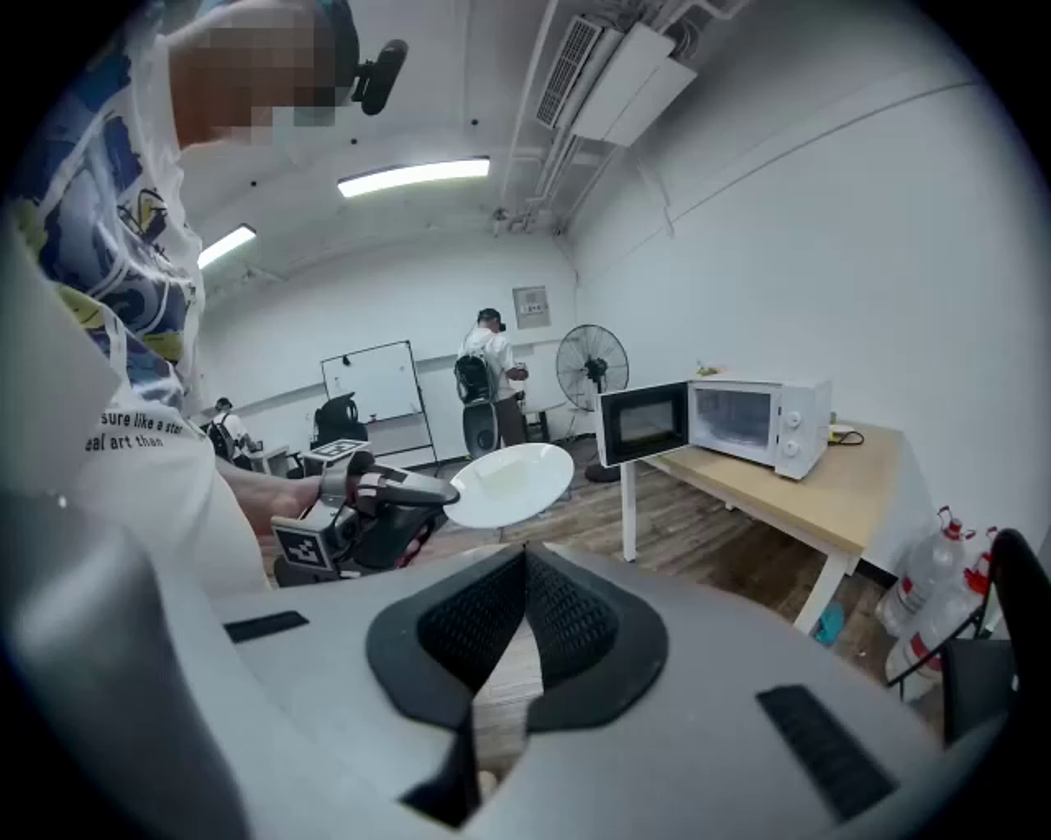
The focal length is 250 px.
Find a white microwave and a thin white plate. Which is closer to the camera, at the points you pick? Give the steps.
White microwave: at (739, 420), depth ≈ 76.4 cm
Thin white plate: at (516, 483), depth ≈ 26.7 cm
Compare the depths: 26.7 < 76.4
Answer: thin white plate
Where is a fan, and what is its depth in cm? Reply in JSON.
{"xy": [593, 360], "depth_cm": 209.1}
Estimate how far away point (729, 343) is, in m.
1.303
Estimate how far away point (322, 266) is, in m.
2.311
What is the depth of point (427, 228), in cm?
224.8
